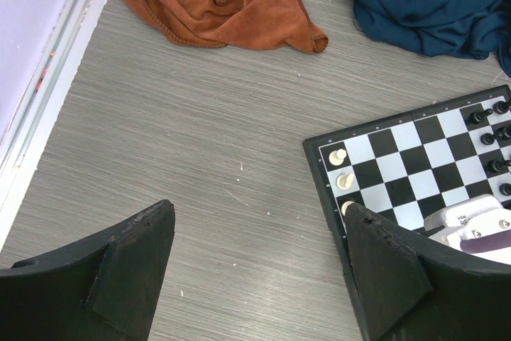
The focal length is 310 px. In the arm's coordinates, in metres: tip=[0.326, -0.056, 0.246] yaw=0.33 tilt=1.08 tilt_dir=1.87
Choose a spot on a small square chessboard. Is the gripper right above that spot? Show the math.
Small square chessboard: pixel (417, 159)
Going straight down, the gripper lands at: (249, 226)
Gap right in the image: about 0.206 m
Gap up in the image: about 0.081 m
Image right, in the arm's axes = (cos(yaw), sin(yaw)) = (cos(0.33), sin(0.33)) = (0.946, 0.324)
Image up, in the arm's axes = (-sin(yaw), cos(yaw)) = (-0.324, 0.946)
Move = gap right * image right + gap up * image up = 0.206 * (0.946, 0.324) + 0.081 * (-0.324, 0.946) = (0.169, 0.143) m
New position = tip + move = (0.326, -0.056) + (0.169, 0.143) = (0.495, 0.087) m
Distance to move = sqrt(0.169^2 + 0.143^2) = 0.221 m
Lined up (within 0.02 m)? 0.221 >= 0.02, so no
